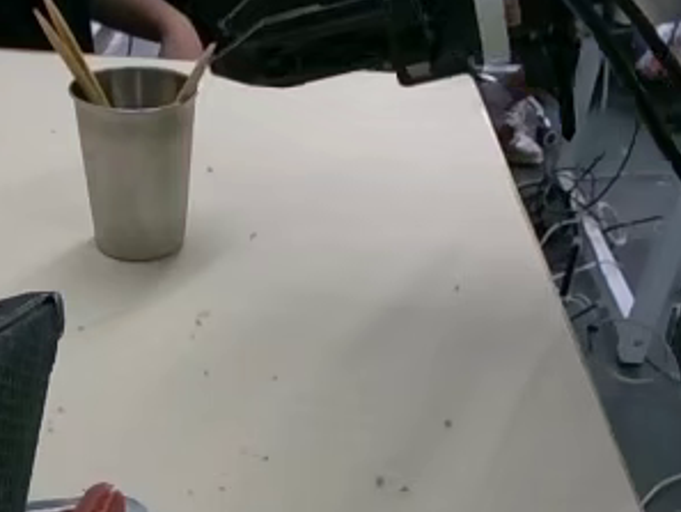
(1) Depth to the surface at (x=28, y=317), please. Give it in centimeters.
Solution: About 9.3cm.
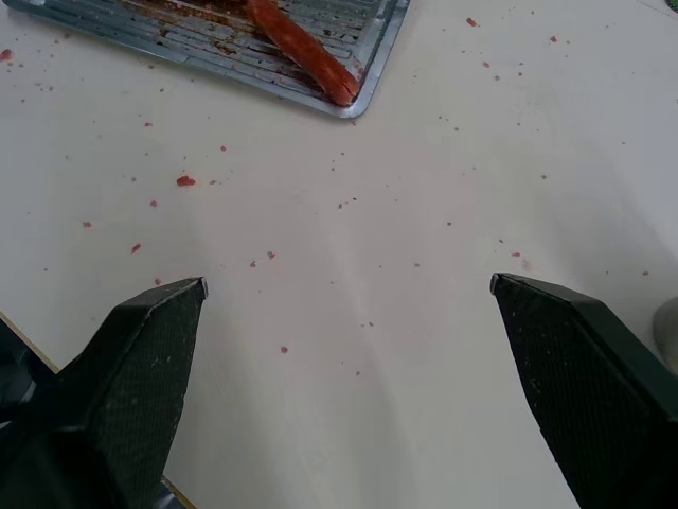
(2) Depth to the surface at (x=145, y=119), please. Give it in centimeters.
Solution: About 24.6cm.
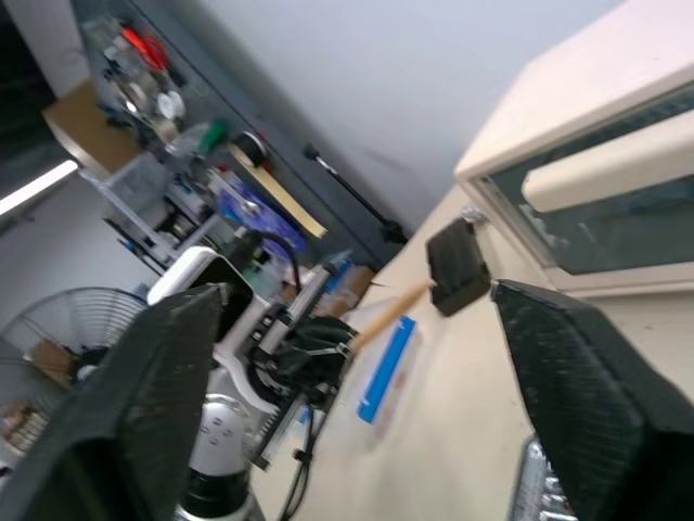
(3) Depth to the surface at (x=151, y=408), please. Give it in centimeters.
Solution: About 6.3cm.
